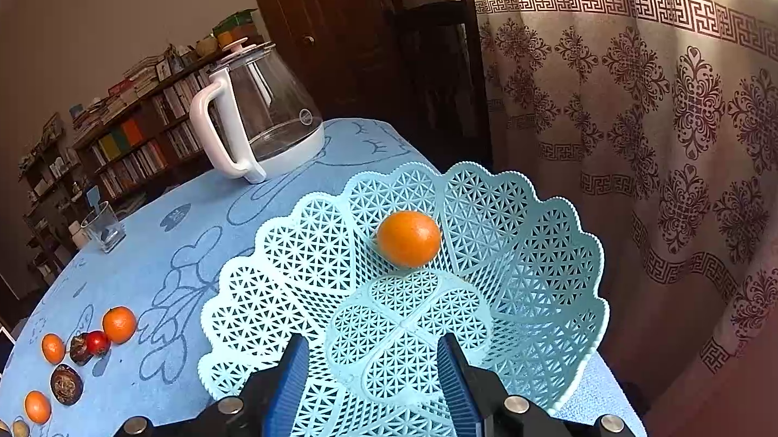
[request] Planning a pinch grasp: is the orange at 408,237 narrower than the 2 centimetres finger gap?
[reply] No.
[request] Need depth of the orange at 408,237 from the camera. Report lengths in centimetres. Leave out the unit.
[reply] 21.3
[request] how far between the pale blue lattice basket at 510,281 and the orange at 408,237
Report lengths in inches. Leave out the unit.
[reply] 2.8
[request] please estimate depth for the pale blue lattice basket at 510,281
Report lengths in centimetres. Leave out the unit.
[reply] 19.3
